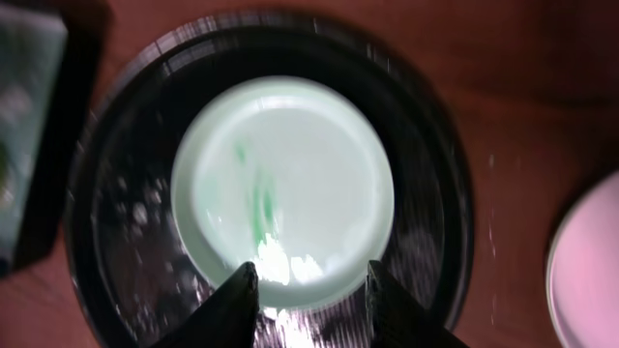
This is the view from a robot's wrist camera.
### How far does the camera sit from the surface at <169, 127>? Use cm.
29.1 cm, roughly.

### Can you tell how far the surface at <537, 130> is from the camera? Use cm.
Its depth is about 22.8 cm.

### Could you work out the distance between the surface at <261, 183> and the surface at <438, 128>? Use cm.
approx 15.0 cm

